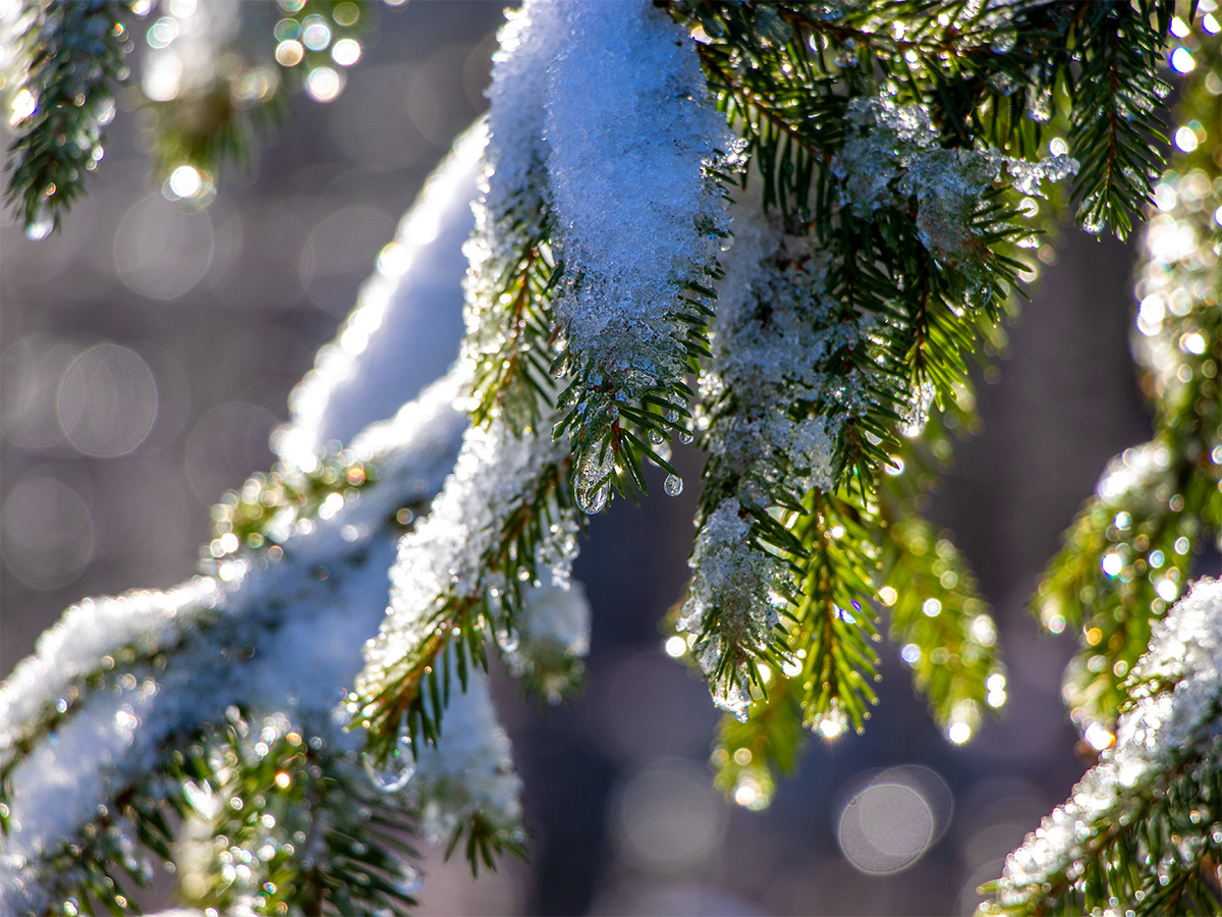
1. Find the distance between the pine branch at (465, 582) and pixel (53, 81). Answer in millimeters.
189
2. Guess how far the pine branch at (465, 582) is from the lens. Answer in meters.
0.252
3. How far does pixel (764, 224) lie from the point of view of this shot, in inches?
9.5
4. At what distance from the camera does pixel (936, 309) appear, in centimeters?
22.8
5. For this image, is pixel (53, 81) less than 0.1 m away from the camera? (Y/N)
N.
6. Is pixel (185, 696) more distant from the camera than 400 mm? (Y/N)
N.
